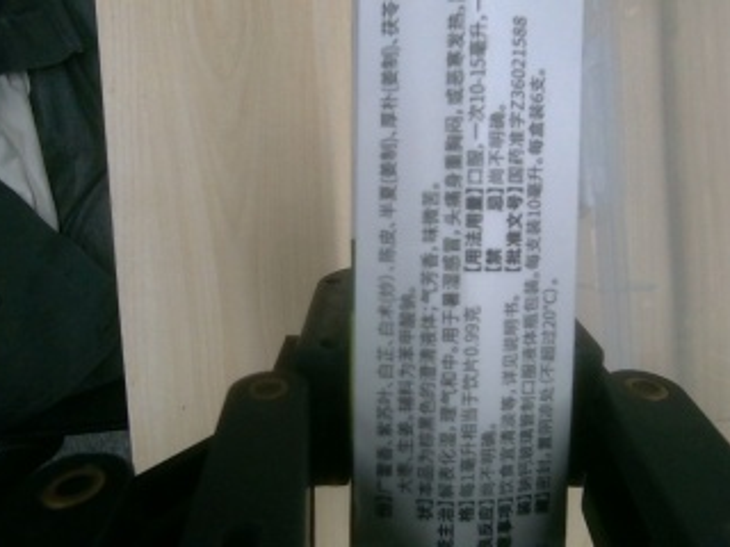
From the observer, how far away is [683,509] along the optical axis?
52 mm

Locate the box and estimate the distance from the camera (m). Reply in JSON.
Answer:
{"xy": [464, 229], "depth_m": 0.066}

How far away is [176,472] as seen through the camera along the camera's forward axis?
0.071 m

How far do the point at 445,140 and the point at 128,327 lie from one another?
9.67 inches

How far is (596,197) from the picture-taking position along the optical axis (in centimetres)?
27.2

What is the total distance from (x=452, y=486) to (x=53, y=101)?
369mm

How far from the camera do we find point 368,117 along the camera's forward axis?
0.065 m

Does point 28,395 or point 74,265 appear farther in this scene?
point 28,395

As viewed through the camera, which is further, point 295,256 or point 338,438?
point 295,256

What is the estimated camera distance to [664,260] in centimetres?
27.7

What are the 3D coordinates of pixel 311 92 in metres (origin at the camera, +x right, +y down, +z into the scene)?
(-0.028, -0.095, 0.260)

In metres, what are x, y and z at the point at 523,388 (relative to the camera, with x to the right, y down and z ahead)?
(0.022, 0.016, 0.069)

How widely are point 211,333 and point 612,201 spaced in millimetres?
232

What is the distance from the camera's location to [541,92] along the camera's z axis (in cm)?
6.5

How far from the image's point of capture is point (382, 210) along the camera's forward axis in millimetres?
66

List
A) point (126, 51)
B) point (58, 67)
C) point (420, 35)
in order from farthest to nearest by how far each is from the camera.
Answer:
point (58, 67), point (126, 51), point (420, 35)

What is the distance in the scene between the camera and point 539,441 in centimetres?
7.0

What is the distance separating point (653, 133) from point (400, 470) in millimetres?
277
